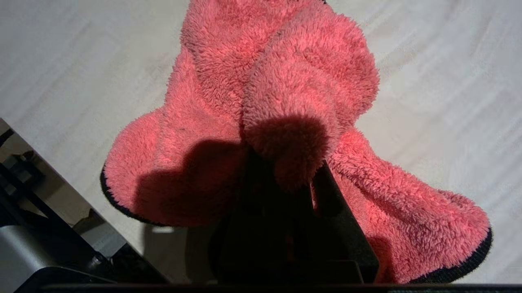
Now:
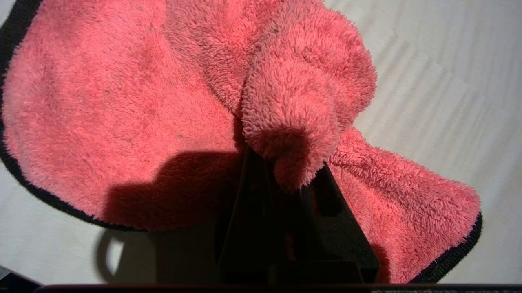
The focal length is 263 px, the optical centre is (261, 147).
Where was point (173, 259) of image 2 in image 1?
out of view
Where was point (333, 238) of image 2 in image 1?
on the gripper
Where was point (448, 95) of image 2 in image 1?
out of view
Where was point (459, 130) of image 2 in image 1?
out of view
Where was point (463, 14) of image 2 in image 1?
out of view
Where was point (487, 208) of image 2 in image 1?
out of view
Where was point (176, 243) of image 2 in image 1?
out of view
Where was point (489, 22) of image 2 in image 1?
out of view
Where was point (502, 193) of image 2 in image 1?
out of view
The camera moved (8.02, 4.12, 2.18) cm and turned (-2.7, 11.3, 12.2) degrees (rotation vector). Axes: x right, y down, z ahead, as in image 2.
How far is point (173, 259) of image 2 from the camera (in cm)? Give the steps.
Match in image 1: out of view, so can't triangulate
Depth: about 12.9 cm
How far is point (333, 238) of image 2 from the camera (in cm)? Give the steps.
Match in image 1: it moves with the camera, so can't triangulate
Depth: about 7.7 cm
